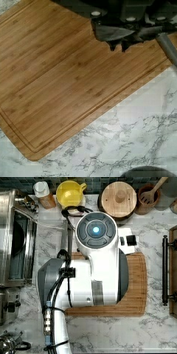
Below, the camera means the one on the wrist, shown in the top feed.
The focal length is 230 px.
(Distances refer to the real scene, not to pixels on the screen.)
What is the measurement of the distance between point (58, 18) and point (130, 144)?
297 mm

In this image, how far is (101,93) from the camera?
0.452 metres

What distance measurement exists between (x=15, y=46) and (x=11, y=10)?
0.272 ft

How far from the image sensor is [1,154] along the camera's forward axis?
1.513ft

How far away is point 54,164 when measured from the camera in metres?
0.460

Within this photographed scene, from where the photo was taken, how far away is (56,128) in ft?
1.483

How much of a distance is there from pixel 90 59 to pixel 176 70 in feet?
0.577

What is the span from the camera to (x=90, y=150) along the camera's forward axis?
46.0cm

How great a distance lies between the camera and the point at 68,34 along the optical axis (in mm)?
465

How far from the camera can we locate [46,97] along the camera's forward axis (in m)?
0.456

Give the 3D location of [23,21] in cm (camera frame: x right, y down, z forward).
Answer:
(-13.8, -14.1, 47.4)

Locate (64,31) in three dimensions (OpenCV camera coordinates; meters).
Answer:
(-0.049, -0.118, 0.467)

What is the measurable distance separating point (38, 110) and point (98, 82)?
0.133 meters

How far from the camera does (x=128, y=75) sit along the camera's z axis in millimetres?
452

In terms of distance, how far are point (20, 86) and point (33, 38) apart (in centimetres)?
10.2

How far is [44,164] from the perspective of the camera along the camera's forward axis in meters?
0.460

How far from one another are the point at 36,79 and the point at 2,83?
7.1 centimetres

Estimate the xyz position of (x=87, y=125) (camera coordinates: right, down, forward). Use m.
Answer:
(-0.002, 0.076, 0.466)
